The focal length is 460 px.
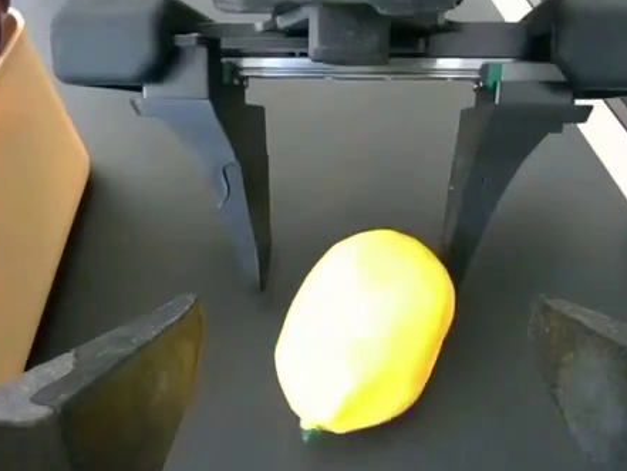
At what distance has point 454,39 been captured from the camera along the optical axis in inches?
5.15

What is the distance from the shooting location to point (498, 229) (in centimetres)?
19.3

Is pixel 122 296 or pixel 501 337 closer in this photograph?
pixel 501 337

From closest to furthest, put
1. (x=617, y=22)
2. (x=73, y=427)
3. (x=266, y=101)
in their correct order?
1. (x=73, y=427)
2. (x=617, y=22)
3. (x=266, y=101)

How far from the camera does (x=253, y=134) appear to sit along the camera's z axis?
16.4cm

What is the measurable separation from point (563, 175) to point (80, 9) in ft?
0.64

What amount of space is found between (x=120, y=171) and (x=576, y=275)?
0.22m

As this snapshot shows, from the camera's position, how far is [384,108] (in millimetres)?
247

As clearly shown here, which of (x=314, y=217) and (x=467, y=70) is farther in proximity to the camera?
(x=314, y=217)

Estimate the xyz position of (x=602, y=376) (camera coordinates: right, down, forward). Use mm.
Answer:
(51, 25, 80)

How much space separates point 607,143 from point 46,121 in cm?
25.4

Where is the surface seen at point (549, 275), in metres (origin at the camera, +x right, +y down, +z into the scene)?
(0.093, 0.016, 0.178)

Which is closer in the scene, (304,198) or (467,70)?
(467,70)

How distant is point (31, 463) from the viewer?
0.05m

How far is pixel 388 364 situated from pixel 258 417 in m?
0.07

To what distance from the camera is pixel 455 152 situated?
151 mm

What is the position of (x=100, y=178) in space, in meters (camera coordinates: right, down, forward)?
(-0.113, -0.030, 0.246)

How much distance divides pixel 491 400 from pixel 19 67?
216mm

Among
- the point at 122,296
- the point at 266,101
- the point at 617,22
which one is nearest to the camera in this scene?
the point at 617,22

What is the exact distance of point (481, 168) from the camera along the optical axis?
0.429ft

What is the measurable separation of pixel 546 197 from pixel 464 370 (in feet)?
0.29

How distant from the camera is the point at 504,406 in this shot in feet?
0.50

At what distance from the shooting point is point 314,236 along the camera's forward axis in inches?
8.09
